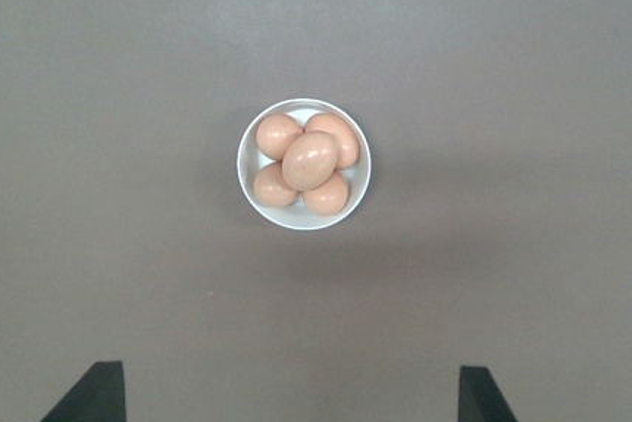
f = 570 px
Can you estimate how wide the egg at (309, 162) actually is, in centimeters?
4.6
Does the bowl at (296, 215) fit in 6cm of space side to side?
Nope
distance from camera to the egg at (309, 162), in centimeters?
48.5
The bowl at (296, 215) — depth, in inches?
20.7
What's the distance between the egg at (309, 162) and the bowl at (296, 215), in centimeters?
6.4
